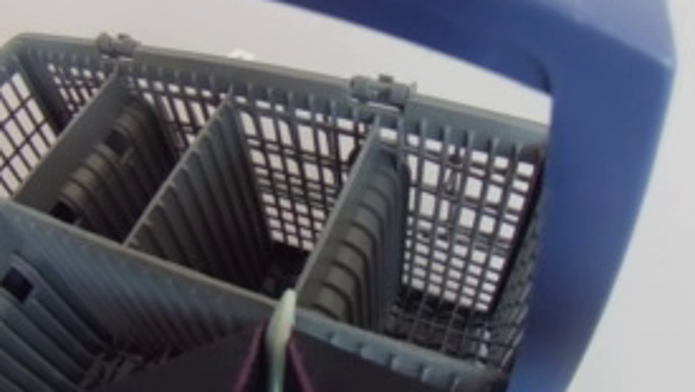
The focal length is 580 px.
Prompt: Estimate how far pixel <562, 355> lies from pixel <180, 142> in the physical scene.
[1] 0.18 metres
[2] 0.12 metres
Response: [1] 0.18 metres

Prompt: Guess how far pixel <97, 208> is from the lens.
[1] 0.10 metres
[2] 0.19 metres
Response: [2] 0.19 metres

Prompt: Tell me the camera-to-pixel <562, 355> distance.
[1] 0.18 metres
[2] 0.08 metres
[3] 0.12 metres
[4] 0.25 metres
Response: [2] 0.08 metres

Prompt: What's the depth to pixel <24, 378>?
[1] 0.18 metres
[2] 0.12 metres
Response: [1] 0.18 metres

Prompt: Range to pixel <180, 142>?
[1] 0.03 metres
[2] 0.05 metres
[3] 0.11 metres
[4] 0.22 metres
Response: [4] 0.22 metres

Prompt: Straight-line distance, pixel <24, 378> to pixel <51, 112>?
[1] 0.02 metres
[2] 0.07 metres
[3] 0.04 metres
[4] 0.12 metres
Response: [4] 0.12 metres

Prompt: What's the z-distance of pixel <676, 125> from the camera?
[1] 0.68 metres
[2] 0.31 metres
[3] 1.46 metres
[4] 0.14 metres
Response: [2] 0.31 metres

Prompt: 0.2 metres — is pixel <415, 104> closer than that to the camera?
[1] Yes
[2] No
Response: [1] Yes

